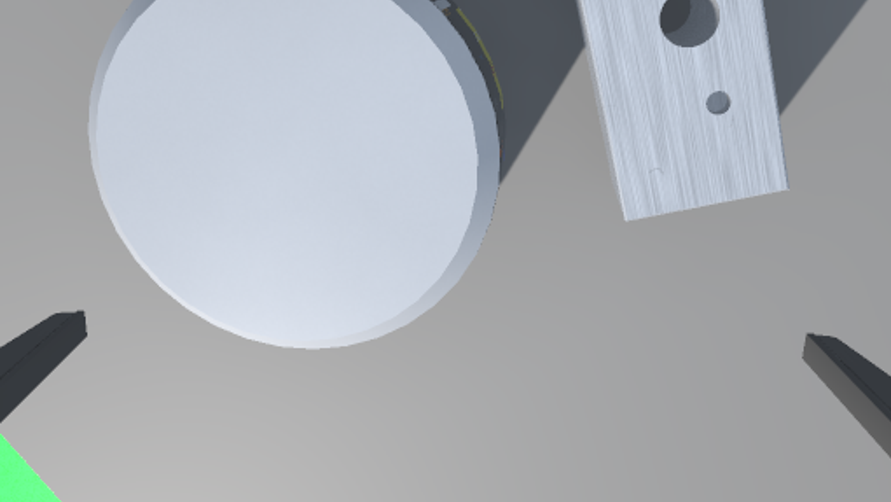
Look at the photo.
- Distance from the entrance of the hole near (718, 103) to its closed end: 3 mm
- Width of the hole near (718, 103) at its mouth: 4 mm
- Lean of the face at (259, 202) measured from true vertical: 90°
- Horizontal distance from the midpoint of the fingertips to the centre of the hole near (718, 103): 54 mm
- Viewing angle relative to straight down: 22°
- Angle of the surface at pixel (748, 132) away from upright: 90°
